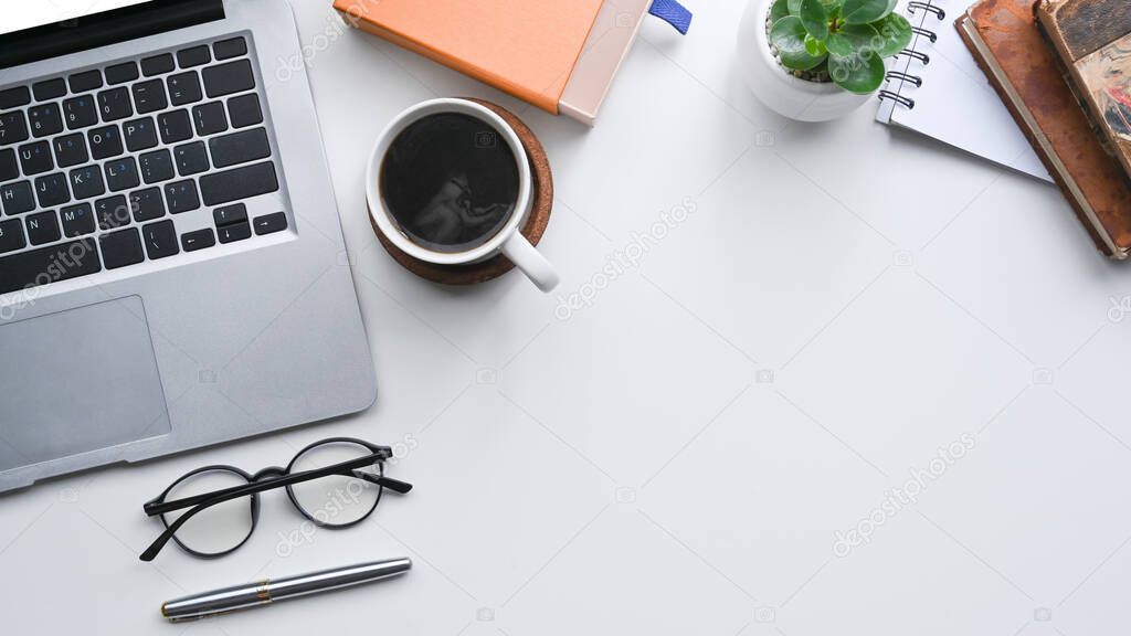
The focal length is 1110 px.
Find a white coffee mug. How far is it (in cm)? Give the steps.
Position in the image: (508, 230)
Opposite edges: (386, 128), (556, 284)
Span in the image = √((556 - 386)² + (284 - 128)²) = 231 px
Real span ≈ 11.2 cm
Depth = focal length × real span / span in the image = 1110 × 11.2 / 231 = 53.8 cm
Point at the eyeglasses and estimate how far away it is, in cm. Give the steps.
Position in the image: (236, 491)
Opposite edges: (146, 513), (411, 485)
Span in the image = √((411 - 146)² + (513 - 485)²) = 266 px
Real span ≈ 14.4 cm
Depth = focal length × real span / span in the image = 1110 × 14.4 / 266 = 60.1 cm
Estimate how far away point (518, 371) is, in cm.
60.5
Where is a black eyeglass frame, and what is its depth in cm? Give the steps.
Position in the image: (270, 485)
Opposite edges: (147, 513), (391, 455)
Span in the image = √((391 - 147)² + (513 - 455)²) = 251 px
Real span ≈ 13.2 cm
Depth = focal length × real span / span in the image = 1110 × 13.2 / 251 = 58.4 cm
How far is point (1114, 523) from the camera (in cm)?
61.5
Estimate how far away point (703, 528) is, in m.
0.604
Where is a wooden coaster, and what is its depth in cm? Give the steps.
Position in the image: (527, 230)
Opposite edges: (434, 282), (546, 152)
Span in the image = √((546 - 434)² + (282 - 152)²) = 172 px
Real span ≈ 8.9 cm
Depth = focal length × real span / span in the image = 1110 × 8.9 / 172 = 57.4 cm
